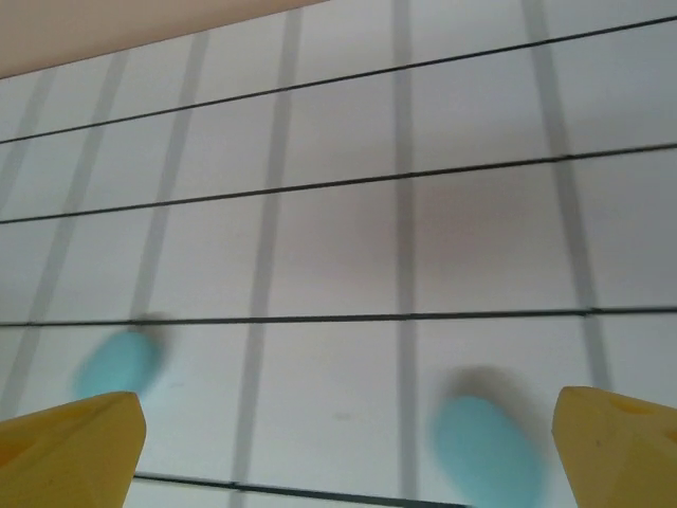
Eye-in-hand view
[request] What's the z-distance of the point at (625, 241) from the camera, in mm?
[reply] Approximately 235 millimeters.
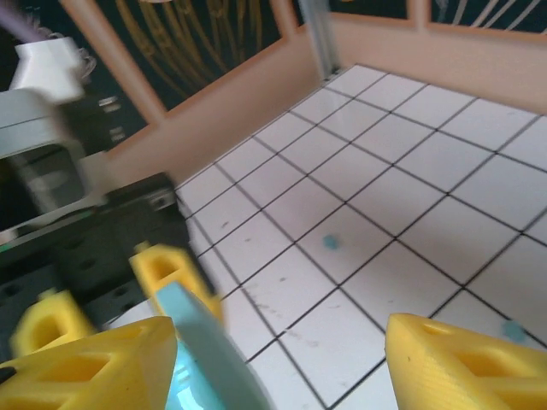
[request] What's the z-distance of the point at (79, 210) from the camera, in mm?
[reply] Approximately 155 millimeters.
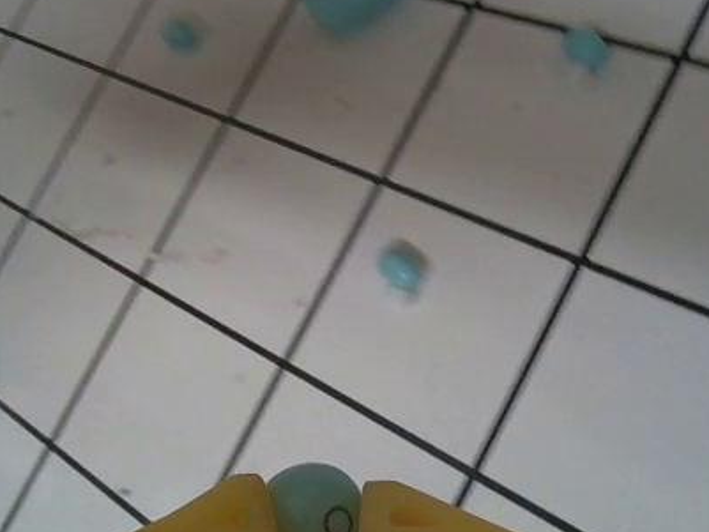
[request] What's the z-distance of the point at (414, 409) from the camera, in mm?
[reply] Approximately 307 millimeters.
